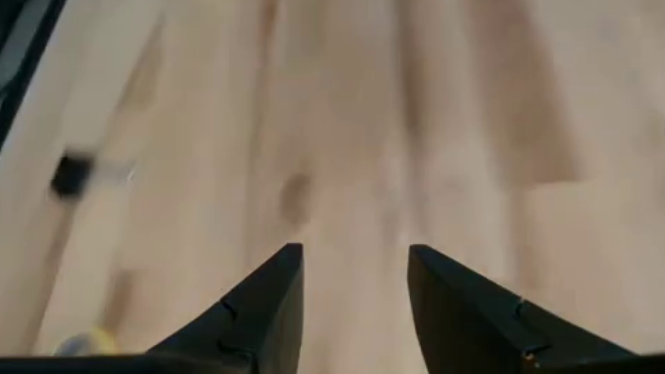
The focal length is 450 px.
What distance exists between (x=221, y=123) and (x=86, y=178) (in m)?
0.103

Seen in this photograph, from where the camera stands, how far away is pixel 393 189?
0.248m

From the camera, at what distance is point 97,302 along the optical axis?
0.842 feet

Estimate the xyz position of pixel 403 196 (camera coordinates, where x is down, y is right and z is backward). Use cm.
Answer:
(0.5, 3.8, -24.4)

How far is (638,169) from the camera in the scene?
0.222 metres

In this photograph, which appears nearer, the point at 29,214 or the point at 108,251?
the point at 108,251

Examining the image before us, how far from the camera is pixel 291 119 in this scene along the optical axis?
290mm

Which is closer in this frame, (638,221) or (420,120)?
(638,221)

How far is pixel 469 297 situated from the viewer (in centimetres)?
7.6

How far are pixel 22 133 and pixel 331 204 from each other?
27.4cm

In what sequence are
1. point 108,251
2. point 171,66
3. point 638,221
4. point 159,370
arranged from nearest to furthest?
point 159,370
point 638,221
point 108,251
point 171,66

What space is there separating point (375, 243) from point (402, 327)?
0.146 feet

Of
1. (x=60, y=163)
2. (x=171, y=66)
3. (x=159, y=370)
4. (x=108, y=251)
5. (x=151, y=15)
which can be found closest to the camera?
(x=159, y=370)

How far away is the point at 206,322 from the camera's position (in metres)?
0.066

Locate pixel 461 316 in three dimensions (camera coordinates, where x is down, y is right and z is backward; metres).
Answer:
(0.022, 0.021, -0.076)

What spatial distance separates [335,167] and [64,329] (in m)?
0.184

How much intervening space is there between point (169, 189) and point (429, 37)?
0.196 metres

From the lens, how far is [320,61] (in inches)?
12.16

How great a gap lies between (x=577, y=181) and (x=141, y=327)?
241 millimetres

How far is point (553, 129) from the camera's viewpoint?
0.797ft

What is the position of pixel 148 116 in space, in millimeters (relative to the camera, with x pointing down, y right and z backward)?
(-52, -135, -324)

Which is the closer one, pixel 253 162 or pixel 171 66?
pixel 253 162

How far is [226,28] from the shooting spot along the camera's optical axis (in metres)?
0.352
